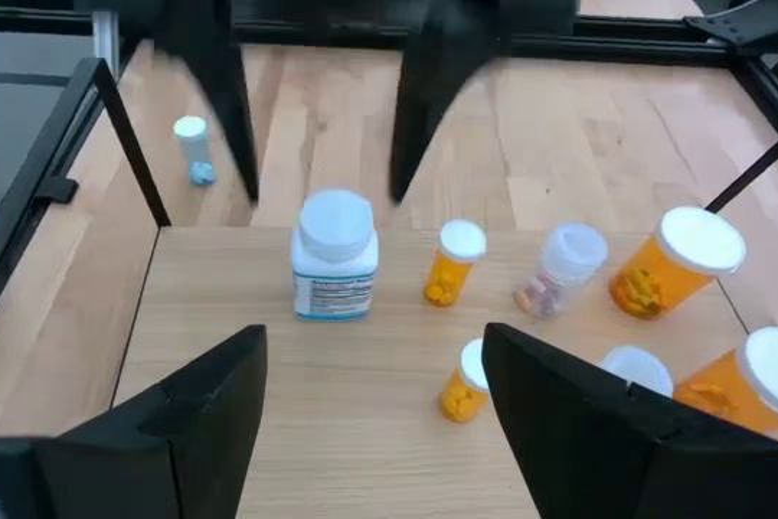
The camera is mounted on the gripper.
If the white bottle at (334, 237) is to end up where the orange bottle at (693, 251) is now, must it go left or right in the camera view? right
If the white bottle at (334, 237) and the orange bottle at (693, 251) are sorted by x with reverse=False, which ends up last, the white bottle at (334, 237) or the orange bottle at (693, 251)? the orange bottle
